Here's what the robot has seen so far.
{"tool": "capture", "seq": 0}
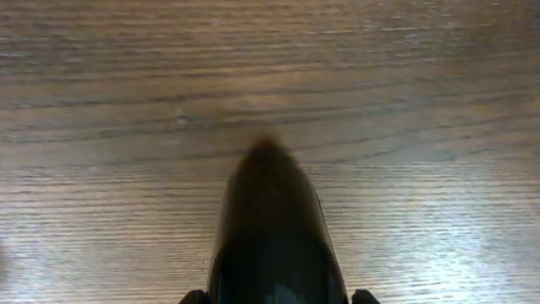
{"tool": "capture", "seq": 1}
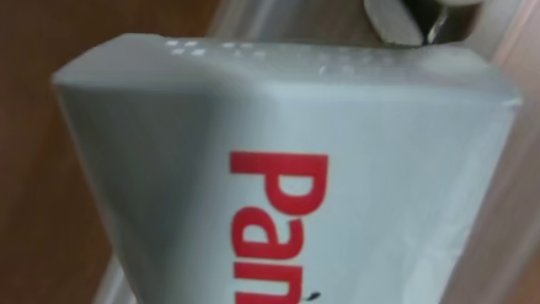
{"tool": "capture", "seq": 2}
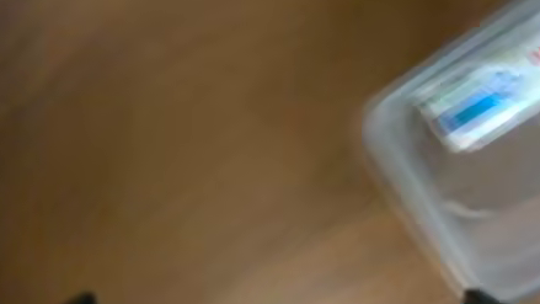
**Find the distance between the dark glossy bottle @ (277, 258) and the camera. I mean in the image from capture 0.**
about 8.5 centimeters

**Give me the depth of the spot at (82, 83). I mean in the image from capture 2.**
about 41.8 centimeters

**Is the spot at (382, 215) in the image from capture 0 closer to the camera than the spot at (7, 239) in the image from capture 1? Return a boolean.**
true

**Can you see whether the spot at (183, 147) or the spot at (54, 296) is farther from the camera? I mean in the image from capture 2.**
the spot at (54, 296)

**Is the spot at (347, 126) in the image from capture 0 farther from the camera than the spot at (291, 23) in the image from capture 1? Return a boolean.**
false

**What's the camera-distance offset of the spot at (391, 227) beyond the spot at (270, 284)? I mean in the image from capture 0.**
about 7.7 centimeters

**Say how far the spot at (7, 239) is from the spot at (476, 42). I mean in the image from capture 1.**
about 32.5 centimeters

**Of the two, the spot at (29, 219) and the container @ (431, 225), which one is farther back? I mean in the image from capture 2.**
the spot at (29, 219)

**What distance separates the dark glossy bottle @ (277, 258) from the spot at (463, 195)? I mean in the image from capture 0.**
about 10.3 centimeters

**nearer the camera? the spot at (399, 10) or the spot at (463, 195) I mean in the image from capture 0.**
the spot at (399, 10)

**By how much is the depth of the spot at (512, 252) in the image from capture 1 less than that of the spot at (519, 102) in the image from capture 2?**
6.0 centimeters

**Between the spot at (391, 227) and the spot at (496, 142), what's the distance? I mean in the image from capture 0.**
about 5.1 centimeters

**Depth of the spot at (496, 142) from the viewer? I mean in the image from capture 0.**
about 14.9 centimeters

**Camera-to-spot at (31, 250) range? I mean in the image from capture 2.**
about 45.7 centimeters

